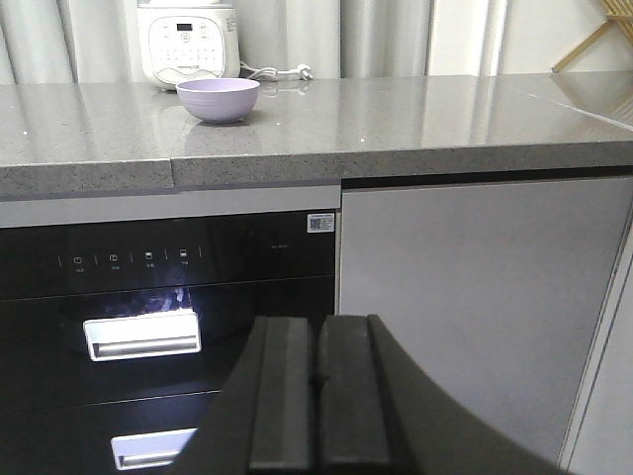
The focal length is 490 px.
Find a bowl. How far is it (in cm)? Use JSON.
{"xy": [217, 100], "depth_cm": 75.0}
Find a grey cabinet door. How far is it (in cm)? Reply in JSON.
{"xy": [475, 307], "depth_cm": 80.6}
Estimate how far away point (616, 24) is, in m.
1.29
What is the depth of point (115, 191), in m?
0.64
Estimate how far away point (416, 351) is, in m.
0.82
